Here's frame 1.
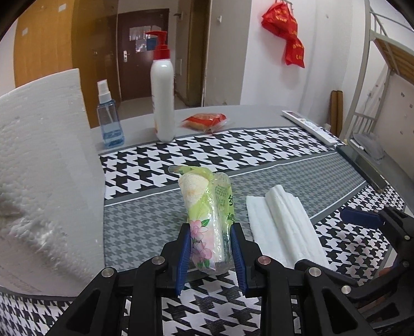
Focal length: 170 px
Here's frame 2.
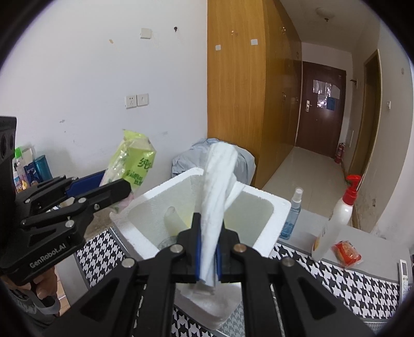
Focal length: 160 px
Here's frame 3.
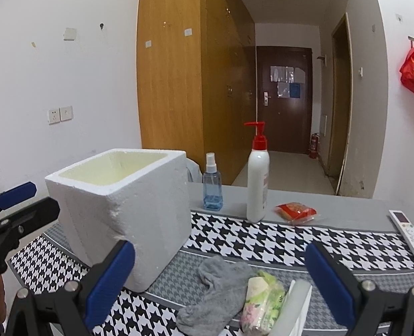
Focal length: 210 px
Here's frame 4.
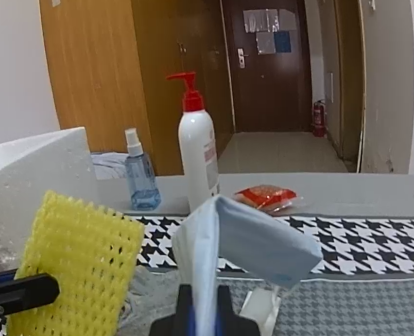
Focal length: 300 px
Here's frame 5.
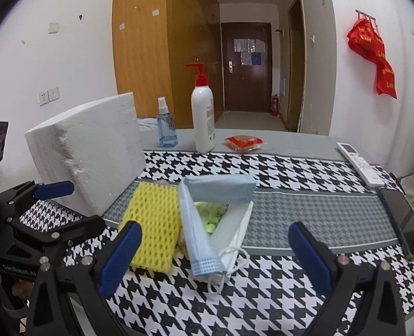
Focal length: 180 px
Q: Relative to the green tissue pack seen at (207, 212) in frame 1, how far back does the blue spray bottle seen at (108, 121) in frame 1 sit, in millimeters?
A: 149 mm.
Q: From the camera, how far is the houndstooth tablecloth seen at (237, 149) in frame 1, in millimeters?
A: 291 mm.
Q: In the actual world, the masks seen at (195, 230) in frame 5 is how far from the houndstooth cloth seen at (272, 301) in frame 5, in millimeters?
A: 106 mm.
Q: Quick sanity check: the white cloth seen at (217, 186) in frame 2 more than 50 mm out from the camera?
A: Yes.
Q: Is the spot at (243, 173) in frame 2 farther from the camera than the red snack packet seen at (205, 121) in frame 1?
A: Yes.
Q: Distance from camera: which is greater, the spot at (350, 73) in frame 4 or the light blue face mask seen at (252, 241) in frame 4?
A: The spot at (350, 73) in frame 4.
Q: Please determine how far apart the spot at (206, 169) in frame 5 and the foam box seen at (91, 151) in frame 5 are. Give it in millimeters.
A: 210 mm.
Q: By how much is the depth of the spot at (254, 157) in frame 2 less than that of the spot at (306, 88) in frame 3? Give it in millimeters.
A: 1801 mm.
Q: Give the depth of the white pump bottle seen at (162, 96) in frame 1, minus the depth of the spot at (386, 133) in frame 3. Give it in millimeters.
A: -643 mm.
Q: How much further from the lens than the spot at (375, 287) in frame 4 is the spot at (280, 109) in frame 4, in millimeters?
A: 3520 mm.
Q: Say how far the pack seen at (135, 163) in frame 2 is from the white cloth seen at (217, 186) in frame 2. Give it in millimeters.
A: 80 mm.
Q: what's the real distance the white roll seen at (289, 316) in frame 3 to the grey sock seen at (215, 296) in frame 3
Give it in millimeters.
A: 99 mm.
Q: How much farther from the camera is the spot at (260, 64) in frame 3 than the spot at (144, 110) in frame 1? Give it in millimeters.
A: 773 mm.
